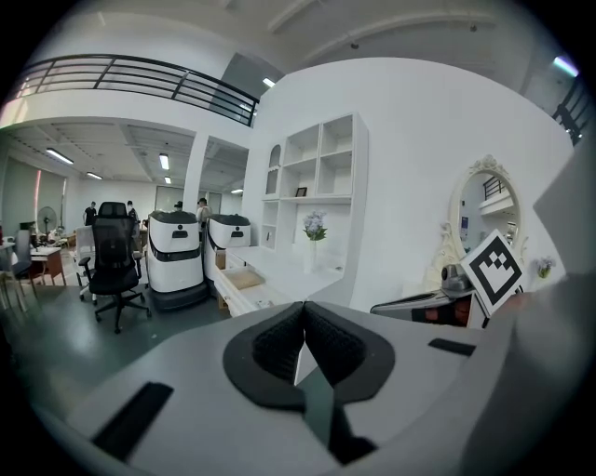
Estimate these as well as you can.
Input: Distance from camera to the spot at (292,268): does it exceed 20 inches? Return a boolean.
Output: True
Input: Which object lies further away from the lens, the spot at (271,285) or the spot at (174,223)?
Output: The spot at (174,223)
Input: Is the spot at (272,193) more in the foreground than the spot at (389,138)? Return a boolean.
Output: False
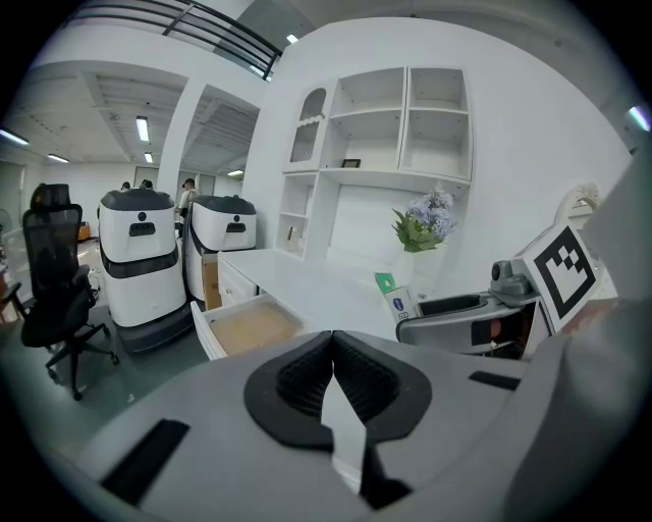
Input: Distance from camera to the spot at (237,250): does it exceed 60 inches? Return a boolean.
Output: False
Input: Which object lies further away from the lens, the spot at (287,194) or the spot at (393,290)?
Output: The spot at (287,194)
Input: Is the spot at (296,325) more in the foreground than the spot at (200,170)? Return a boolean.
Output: True
